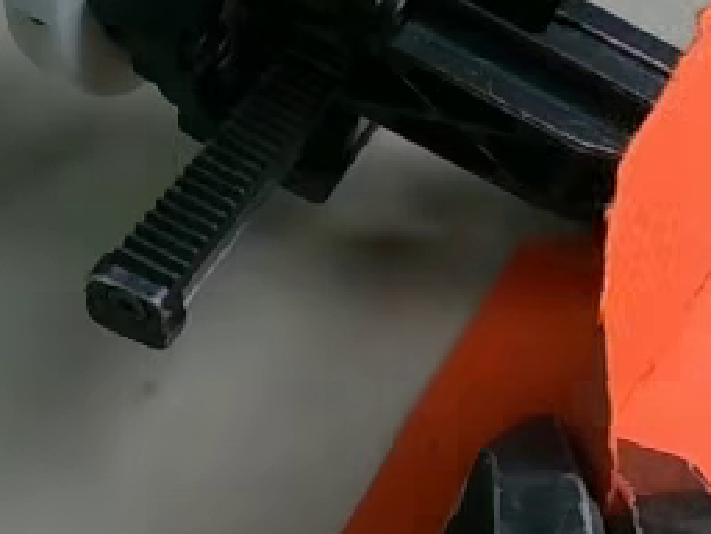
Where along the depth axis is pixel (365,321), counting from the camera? Pixel (365,321) sits about 17.6 cm away.
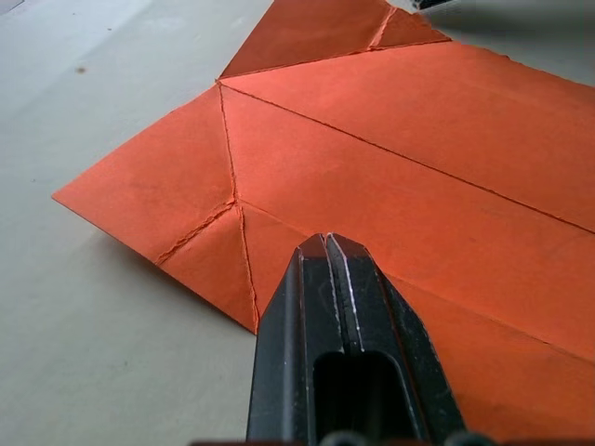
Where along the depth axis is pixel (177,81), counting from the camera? Pixel (177,81) sits about 14.8 cm away.
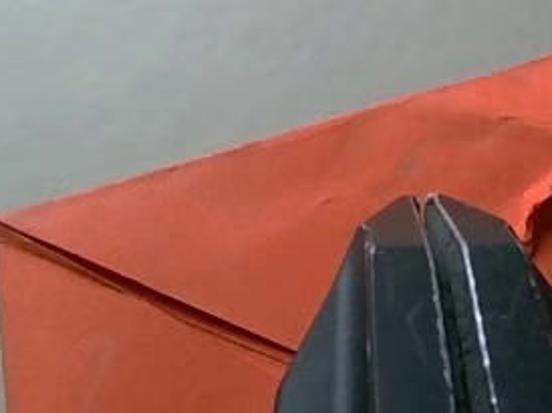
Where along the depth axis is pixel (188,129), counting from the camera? Pixel (188,129) sits about 12.0 cm away.
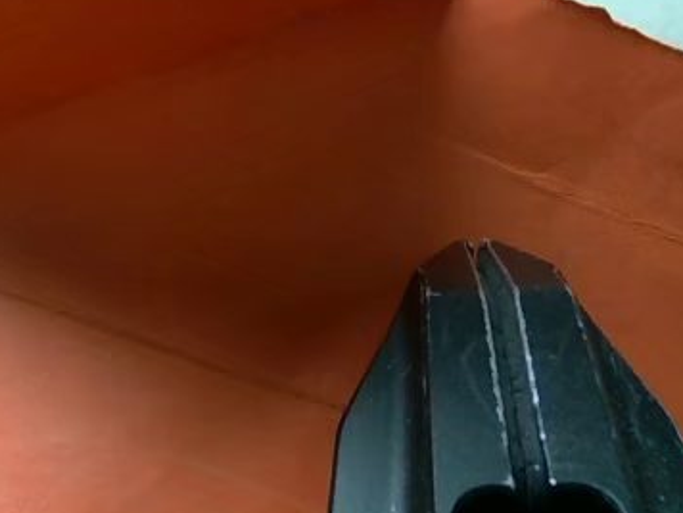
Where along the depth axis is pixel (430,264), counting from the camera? Pixel (430,264) sits about 8.8 cm away.
